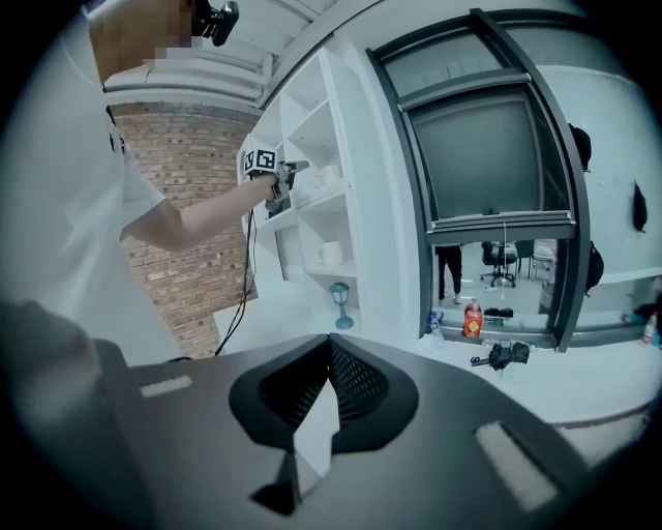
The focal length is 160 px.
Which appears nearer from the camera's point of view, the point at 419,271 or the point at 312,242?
the point at 312,242

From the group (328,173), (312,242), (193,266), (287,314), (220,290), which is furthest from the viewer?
(220,290)

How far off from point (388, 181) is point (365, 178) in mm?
192

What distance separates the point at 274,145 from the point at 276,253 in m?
0.835

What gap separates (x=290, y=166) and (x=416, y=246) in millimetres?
720

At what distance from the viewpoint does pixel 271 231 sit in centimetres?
124.0

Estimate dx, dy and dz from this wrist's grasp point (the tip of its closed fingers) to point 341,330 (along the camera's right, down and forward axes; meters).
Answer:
(0.049, 0.225, 0.475)

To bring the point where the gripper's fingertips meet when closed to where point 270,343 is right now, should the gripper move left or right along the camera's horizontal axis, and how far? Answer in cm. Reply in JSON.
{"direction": "left", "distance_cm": 23.8}

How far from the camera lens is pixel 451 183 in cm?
74.6

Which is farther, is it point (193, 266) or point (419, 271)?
point (193, 266)

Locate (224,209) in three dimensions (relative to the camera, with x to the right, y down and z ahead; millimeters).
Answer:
(-267, -127, 340)

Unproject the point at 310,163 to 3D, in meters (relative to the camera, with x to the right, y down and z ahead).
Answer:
(-0.095, -0.450, 0.657)

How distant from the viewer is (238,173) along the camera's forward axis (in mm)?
1004

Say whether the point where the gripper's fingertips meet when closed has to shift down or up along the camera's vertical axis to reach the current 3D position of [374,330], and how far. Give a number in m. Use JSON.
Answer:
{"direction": "down", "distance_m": 0.175}

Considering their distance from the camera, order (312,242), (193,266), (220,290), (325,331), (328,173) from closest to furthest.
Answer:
1. (328,173)
2. (325,331)
3. (312,242)
4. (193,266)
5. (220,290)

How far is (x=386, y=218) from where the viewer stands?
1.760 feet

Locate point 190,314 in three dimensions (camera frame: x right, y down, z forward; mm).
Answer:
(-1026, 397, 883)

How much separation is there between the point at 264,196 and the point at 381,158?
468 mm

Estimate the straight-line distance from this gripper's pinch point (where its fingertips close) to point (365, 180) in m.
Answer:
0.464

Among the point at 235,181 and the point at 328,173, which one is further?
the point at 235,181

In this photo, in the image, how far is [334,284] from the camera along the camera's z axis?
597 millimetres

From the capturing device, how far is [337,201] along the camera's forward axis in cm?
50.8

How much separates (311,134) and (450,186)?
2.707ft

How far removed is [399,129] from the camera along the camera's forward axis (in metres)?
0.716

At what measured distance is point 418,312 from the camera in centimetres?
83.8

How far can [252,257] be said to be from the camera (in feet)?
3.697

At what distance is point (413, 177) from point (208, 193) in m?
1.428
